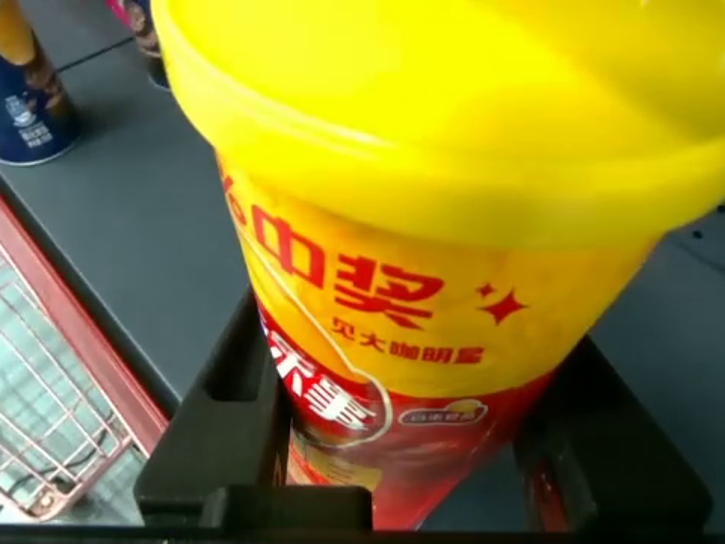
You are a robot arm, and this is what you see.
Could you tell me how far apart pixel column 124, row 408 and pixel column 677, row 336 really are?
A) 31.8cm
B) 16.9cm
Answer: A)
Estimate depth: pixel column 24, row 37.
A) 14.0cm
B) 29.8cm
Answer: B)
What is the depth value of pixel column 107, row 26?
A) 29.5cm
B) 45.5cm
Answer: B)
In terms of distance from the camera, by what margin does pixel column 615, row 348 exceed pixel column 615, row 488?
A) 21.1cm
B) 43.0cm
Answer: A)
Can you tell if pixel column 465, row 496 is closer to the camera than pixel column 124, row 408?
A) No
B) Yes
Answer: B)
